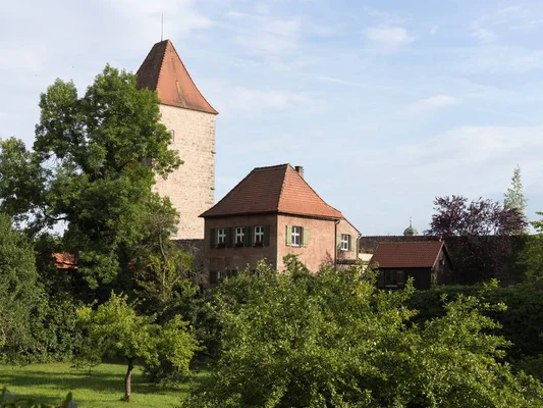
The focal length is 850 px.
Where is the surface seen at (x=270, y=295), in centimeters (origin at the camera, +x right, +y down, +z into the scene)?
(-2, 174, 1616)

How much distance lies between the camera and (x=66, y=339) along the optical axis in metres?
38.6

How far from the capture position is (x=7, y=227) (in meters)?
36.4

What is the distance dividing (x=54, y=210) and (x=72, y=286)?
3881 millimetres

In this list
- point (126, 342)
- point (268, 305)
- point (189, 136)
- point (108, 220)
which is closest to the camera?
point (268, 305)

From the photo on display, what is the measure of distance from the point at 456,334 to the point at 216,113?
41922mm

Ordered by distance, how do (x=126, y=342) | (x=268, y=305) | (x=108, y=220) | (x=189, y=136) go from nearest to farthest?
(x=268, y=305) → (x=126, y=342) → (x=108, y=220) → (x=189, y=136)

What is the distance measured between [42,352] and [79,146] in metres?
9.30

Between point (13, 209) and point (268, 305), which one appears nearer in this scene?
point (268, 305)

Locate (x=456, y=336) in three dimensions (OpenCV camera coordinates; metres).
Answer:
(3.02, 2.15, 13.77)

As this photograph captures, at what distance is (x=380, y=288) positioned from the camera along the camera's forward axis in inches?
1609

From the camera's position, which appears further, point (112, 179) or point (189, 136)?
point (189, 136)

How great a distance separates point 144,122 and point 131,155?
1664 mm

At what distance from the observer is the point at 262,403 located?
1256 cm

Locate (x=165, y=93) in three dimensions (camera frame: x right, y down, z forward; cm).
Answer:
(-655, -683, 5230)

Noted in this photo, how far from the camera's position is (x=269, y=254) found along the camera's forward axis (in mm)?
38469

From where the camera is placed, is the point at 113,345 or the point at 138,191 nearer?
the point at 113,345

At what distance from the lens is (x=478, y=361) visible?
12858 mm

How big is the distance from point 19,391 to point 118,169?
52.7 feet

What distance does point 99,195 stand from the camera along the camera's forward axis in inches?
1456

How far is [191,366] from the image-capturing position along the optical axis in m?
30.3

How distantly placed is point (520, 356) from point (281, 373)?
17339mm

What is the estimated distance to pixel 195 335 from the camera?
93.1 feet
